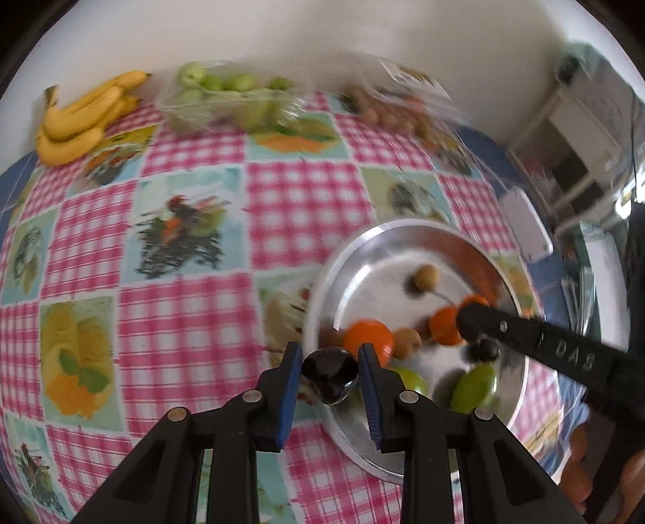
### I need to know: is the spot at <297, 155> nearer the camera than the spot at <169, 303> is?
no

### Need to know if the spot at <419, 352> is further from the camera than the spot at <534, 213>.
no

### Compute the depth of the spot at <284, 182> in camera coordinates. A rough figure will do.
~248 mm

